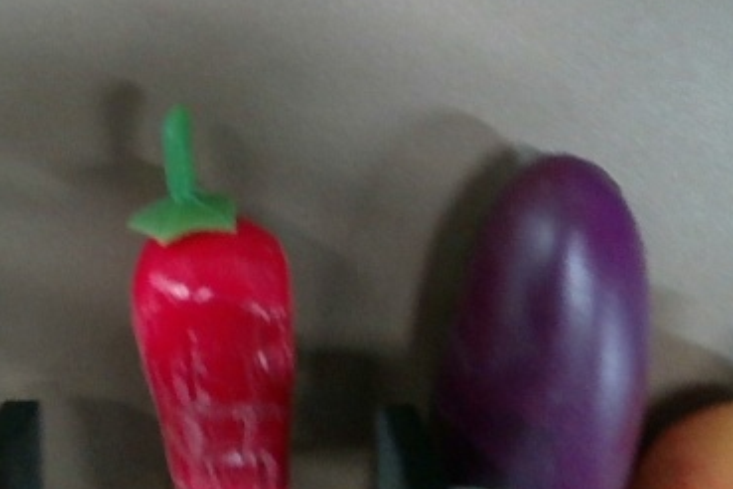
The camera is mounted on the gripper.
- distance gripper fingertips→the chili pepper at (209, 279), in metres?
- about 0.045 metres
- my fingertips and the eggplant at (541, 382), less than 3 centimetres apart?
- no
